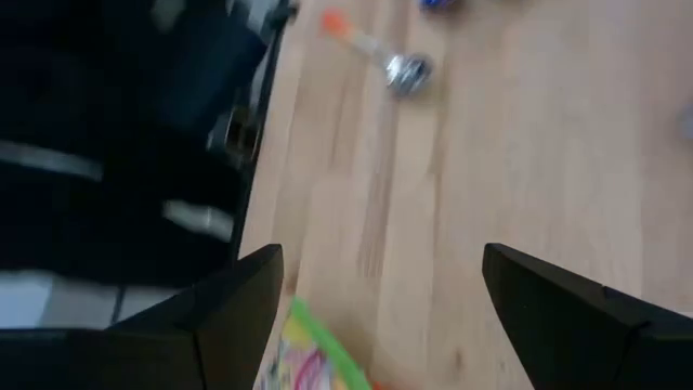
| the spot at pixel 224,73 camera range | 106 centimeters |
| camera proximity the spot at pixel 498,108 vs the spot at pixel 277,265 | the spot at pixel 277,265 |
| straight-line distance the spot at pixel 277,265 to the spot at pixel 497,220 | 23 centimeters |
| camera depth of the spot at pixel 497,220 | 28 centimeters |
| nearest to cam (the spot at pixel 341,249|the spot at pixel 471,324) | the spot at pixel 471,324 |
